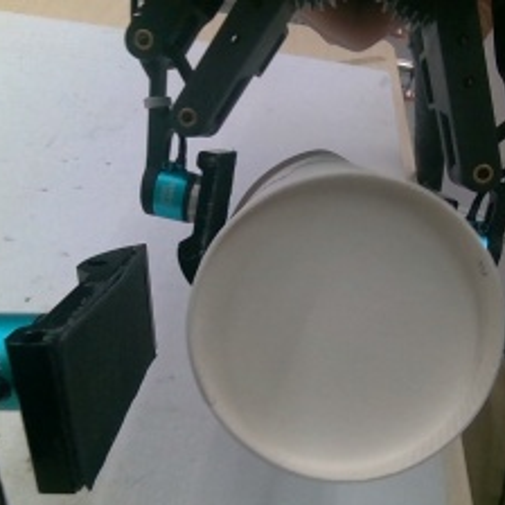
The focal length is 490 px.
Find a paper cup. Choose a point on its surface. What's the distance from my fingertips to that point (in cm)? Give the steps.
Where the fingertips would meet: at (328, 302), depth ≈ 11.4 cm
Paper cup: at (348, 312), depth ≈ 8.1 cm
Ahead = object depth - fingertip depth = 8.1 - 11.4 = -3.3 cm
Right of the fingertips ≈ 0.1 cm
Down from the fingertips ≈ -0.1 cm
Distance = √(ahead² + right² + down²) = √((-3.3)² + 0.1² + (-0.1)²) = 3.3 cm
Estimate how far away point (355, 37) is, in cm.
16.9
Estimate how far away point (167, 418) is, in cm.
20.6
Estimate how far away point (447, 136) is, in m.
0.137
